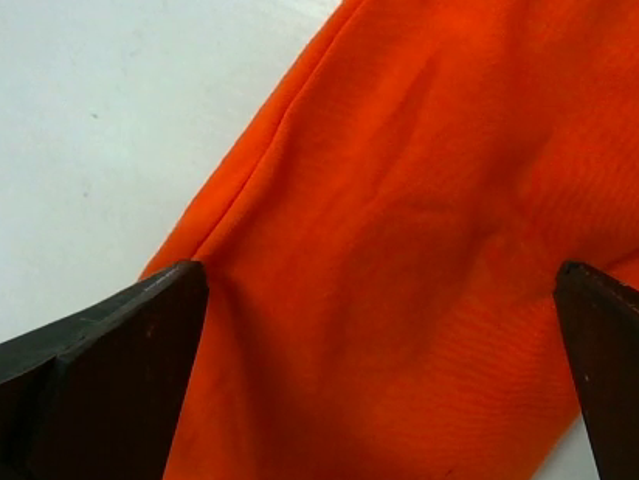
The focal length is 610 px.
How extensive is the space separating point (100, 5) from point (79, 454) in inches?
6.47

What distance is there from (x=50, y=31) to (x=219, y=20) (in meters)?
0.070

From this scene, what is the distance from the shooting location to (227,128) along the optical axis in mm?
191

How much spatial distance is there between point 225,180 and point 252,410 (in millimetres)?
59

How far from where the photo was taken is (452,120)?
0.463ft

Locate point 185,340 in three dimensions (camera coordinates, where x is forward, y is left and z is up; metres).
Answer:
(0.140, 0.029, -0.022)

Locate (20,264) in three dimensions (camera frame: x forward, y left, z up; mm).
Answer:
(227, 105, -8)

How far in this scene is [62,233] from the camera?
21.9cm

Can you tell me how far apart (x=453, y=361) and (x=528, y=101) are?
65mm

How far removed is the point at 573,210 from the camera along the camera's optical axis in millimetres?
137

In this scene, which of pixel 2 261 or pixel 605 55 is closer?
pixel 605 55

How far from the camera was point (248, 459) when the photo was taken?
0.534ft

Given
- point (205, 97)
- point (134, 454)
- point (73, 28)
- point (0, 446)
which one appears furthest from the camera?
point (73, 28)

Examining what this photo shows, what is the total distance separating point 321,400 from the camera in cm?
15.8

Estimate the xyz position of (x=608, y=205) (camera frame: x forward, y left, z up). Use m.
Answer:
(0.133, -0.066, 0.008)

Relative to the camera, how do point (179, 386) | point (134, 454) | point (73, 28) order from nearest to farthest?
point (134, 454)
point (179, 386)
point (73, 28)

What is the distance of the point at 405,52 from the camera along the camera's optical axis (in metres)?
0.146

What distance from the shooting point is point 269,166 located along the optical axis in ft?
0.496

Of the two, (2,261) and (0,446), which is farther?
(2,261)

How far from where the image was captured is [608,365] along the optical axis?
110 millimetres

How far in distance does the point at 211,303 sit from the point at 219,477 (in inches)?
1.77

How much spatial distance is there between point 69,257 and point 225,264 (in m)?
0.085
